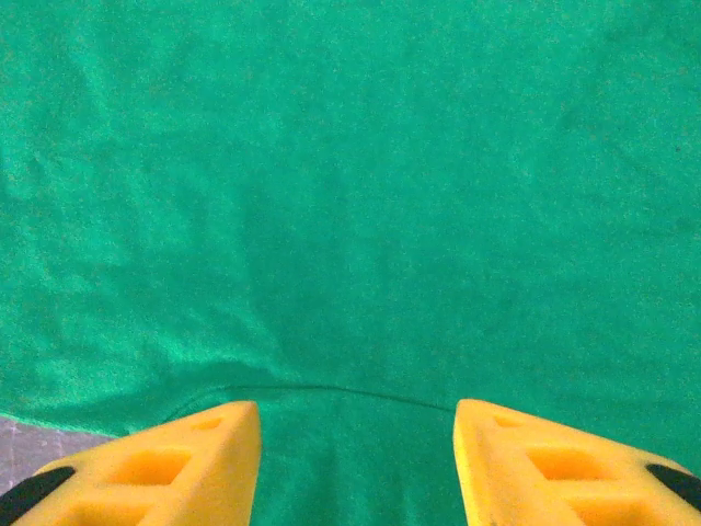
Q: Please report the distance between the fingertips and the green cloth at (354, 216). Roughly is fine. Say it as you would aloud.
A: Ninety millimetres.
